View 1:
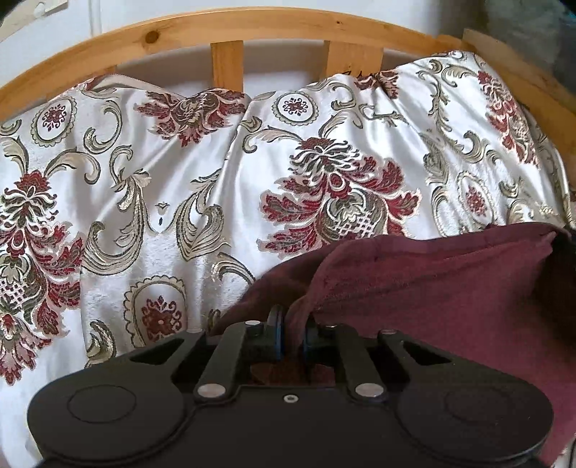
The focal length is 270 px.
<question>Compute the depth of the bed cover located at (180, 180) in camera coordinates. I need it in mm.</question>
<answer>The camera is 247 mm from the bed cover located at (180, 180).</answer>
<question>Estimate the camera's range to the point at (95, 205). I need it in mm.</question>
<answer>It's 215 mm away.</answer>
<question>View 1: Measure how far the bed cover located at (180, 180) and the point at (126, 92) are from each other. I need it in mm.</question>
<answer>~176 mm</answer>
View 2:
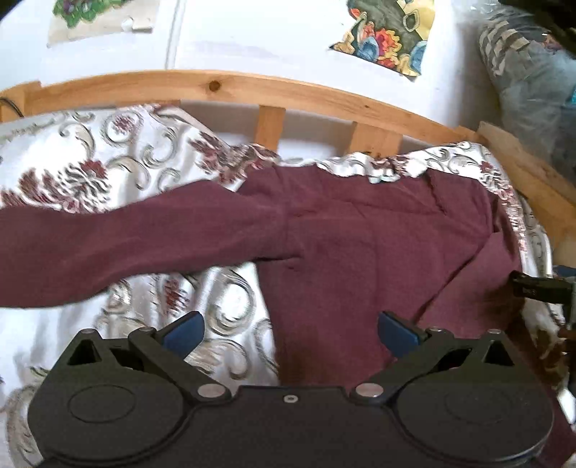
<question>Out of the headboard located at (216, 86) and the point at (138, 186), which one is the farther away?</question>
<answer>The headboard located at (216, 86) is the farther one.</answer>
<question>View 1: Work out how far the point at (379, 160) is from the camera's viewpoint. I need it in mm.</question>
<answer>269 mm.</answer>
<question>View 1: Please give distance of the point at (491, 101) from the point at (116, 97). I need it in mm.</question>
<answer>Looks like 556 mm.</answer>
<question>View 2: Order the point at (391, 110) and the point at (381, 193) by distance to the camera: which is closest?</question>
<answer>the point at (381, 193)</answer>
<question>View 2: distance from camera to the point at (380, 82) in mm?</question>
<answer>Around 491 mm.</answer>
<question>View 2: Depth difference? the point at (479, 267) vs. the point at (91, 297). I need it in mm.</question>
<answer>It's 121 mm deeper.</answer>
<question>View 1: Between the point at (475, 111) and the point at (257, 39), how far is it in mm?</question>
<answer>Looks like 348 mm.</answer>
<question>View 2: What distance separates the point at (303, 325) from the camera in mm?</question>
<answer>That's 242 mm.</answer>
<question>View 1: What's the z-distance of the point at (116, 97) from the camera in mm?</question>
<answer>About 250 mm.</answer>
